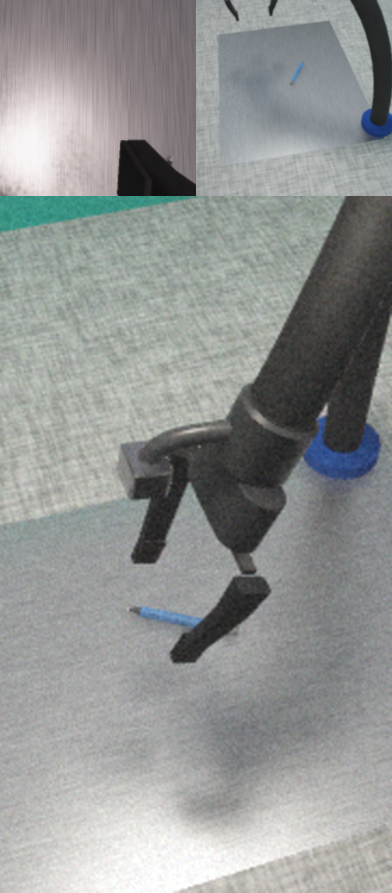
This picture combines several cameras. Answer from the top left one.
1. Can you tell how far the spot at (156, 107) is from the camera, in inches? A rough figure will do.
That's 14 inches.
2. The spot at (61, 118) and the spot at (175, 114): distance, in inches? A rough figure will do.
Close to 4 inches.
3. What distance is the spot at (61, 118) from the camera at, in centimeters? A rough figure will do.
Its depth is about 33 centimeters.
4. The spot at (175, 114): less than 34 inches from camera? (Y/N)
Y
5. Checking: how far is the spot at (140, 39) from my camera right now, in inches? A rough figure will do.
Approximately 14 inches.
